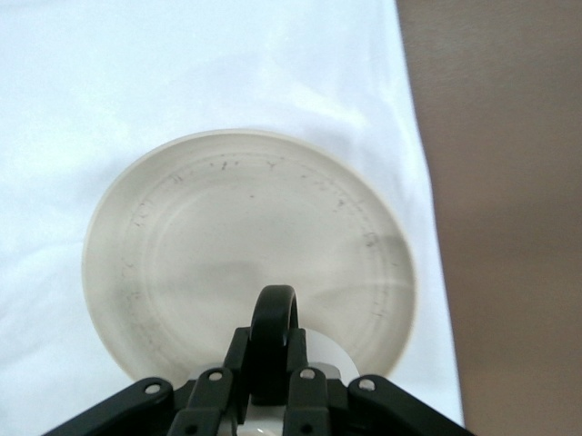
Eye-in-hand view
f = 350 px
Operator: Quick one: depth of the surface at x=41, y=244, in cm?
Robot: 26.3 centimeters
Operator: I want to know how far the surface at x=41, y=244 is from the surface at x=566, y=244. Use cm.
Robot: 37.8 centimeters
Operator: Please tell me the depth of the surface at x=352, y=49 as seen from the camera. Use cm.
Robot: 21.0 centimeters
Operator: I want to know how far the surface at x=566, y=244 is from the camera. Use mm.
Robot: 237 millimeters
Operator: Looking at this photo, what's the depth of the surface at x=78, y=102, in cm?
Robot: 23.1 centimeters
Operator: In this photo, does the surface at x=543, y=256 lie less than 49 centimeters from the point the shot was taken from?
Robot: yes
